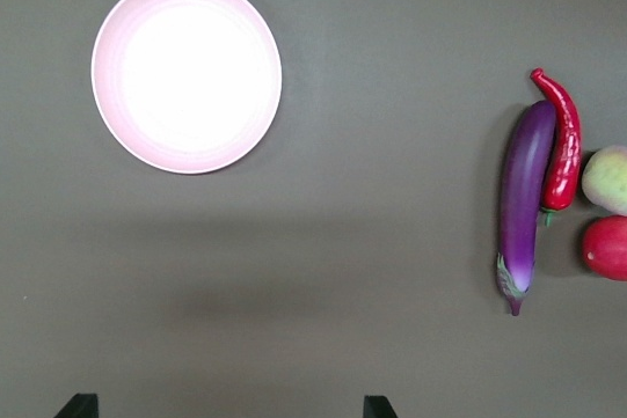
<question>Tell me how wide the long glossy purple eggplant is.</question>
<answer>Just about 39 millimetres.</answer>
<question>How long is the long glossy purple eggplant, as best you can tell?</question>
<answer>About 226 millimetres.</answer>
